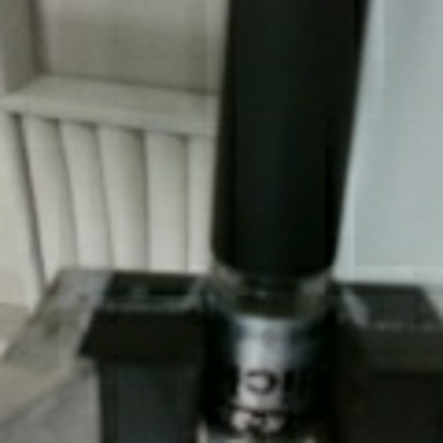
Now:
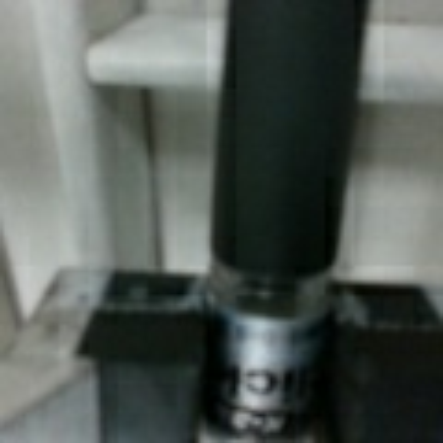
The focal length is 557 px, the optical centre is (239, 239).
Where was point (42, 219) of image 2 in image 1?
out of view
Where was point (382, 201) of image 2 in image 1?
out of view
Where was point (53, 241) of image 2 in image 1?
out of view
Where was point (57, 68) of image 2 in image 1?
out of view
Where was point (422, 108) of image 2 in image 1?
out of view
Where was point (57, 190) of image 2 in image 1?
out of view
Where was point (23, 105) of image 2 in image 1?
out of view
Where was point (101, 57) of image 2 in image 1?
out of view
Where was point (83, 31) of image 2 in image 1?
out of view
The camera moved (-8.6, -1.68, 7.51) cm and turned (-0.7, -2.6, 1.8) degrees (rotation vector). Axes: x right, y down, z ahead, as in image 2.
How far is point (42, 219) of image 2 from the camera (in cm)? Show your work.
Same point in image 1: out of view, so can't triangulate
Depth ≈ 9.8 cm
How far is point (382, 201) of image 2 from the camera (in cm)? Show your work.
Same point in image 1: out of view, so can't triangulate
Depth ≈ 8.6 cm
